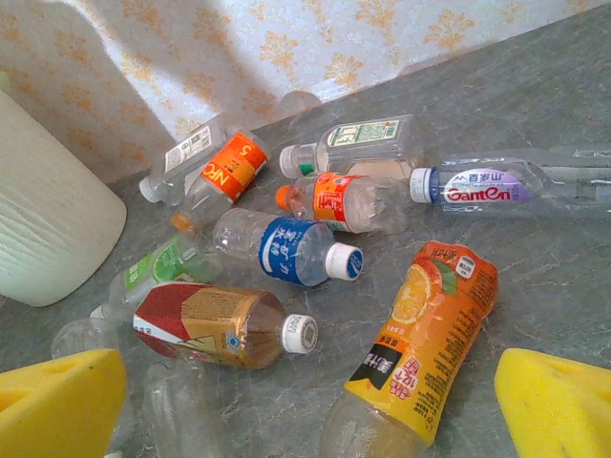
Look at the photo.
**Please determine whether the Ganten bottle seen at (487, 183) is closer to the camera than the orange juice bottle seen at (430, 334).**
No.

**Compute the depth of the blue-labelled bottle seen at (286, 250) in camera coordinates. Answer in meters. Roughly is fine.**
Approximately 0.33 m.

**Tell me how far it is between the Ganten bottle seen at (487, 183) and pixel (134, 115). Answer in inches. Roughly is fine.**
Approximately 23 in.

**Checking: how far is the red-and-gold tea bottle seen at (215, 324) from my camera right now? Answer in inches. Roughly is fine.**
Approximately 12 in.

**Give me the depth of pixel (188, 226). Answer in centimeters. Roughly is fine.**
Approximately 47 cm.

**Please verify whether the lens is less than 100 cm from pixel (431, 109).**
Yes.

